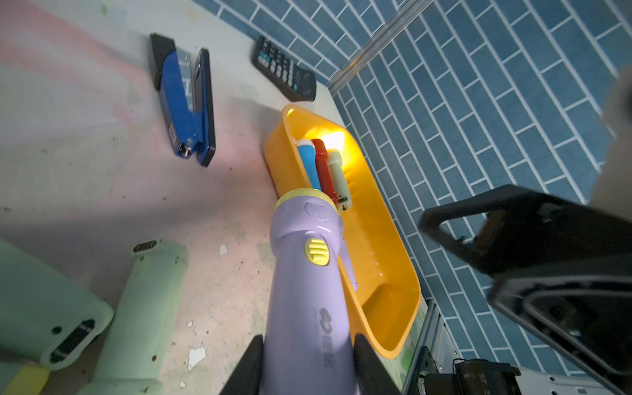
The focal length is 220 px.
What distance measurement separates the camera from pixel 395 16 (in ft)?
1.94

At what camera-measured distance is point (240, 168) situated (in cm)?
30.2

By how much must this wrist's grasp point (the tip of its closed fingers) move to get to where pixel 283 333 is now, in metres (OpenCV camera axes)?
(-0.009, -0.008, -0.014)

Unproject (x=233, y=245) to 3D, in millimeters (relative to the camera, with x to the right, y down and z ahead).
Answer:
(-85, 36, 250)

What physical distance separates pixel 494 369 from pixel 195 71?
0.59 metres

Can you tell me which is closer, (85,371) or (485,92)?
(85,371)

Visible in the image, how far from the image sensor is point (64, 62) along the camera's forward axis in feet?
0.65

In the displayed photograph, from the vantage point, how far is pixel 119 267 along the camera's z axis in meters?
0.17

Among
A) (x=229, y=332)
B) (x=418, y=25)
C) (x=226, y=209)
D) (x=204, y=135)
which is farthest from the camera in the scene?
(x=418, y=25)

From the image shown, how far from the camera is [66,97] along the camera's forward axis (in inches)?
7.46

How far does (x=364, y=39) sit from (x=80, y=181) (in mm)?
710

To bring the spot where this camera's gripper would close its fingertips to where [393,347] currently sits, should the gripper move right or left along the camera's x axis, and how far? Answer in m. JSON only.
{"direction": "right", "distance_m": 0.107}

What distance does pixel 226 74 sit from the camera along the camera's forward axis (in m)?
0.36

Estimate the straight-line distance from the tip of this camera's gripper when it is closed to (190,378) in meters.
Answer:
0.14

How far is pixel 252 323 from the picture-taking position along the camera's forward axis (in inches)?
9.12

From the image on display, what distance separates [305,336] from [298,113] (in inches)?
12.18

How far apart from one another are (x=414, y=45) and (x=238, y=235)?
0.67m

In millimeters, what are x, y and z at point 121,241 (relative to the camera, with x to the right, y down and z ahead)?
(-151, 22, 178)

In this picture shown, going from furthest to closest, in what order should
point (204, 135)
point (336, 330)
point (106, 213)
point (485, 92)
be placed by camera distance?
point (485, 92) > point (204, 135) > point (106, 213) > point (336, 330)

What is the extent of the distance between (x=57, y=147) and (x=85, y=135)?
2.2cm

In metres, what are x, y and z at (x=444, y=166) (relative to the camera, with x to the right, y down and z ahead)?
(0.368, -0.114, 0.599)

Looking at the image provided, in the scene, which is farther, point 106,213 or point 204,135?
point 204,135

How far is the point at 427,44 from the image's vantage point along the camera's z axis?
1.898 feet

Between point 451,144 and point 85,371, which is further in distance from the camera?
point 451,144

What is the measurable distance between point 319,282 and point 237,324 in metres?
0.16

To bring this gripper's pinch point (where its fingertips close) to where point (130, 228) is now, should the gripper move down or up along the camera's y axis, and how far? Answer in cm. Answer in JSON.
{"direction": "up", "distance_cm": 3.8}

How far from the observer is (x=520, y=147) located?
0.51 m
